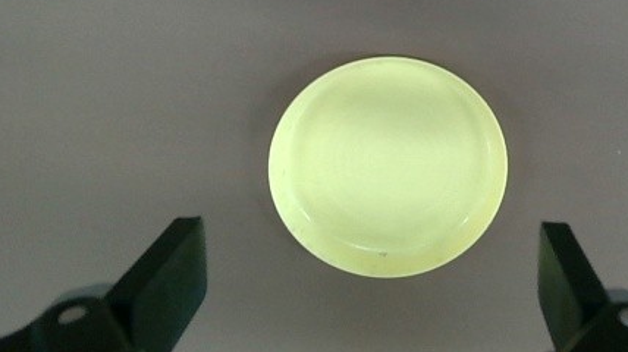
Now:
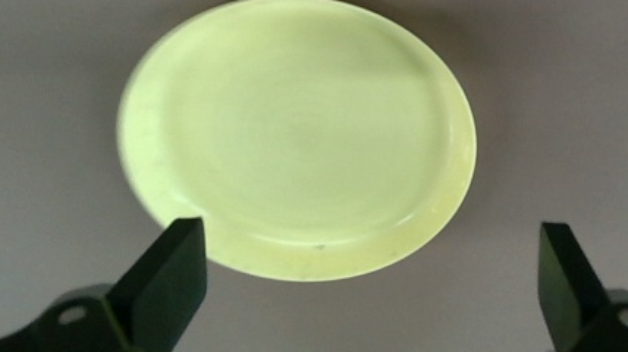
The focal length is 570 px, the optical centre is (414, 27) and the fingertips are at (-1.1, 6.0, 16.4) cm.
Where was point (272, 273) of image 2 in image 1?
[349, 268]
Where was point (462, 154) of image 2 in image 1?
[496, 182]
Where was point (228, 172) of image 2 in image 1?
[329, 185]
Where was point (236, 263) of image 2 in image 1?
[325, 257]
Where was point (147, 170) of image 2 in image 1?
[277, 176]
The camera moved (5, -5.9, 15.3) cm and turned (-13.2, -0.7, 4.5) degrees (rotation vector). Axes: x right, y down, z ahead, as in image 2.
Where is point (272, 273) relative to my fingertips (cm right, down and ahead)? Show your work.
In image 1: (349, 268)
Lens distortion: small
Without the rotation = (349, 268) rotated by (13.2, 0.7, -4.5) degrees = (373, 128)
Shift in y = 128 - 273 = -145 px
Pixels from centre = 128 - 27 = 101 px
Depth = (focal length · move down - pixels from centre · move ahead) / shift = (570 · (-5.9) - 101 · 15.3) / (-145) = (-3363 - 1545.3) / (-145) = -4908.3 / (-145) = 33.9 cm
Right of the camera ≈ -8.5 cm
Down from the camera ≈ 14.8 cm
Offset = (right, down, depth) - fingertips = (-8.5, 14.8, 33.9) - (-1.1, 6.0, 16.4) = (-7.4, 8.8, 17.5) cm
Would the fingertips close on that exact spot? no
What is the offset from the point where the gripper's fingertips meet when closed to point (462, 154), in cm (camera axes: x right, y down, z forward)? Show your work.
In image 1: (496, 182)
Lens distortion: small
Without the rotation = (496, 182) rotated by (13.2, 0.7, -4.5) degrees = (507, 40)
Shift in y = 40 - 154 = -114 px
Pixels from centre = 40 - 27 = 13 px
Depth = (focal length · move down - pixels from centre · move ahead) / shift = (570 · (-5.9) - 13 · 15.3) / (-114) = (-3363 - 198.9) / (-114) = -3561.9 / (-114) = 31.2 cm
Right of the camera = (x - centre x) · depth / focal length = (462 - 414) · 31.2 / 570 = 2.6 cm
Down from the camera = (y - centre y) · depth / focal length = (154 - 27) · 31.2 / 570 = 7.0 cm
Offset = (right, down, depth) - fingertips = (2.6, 7.0, 31.2) - (-1.1, 6.0, 16.4) = (3.7, 1.0, 14.8) cm
Would the fingertips close on that exact spot? no
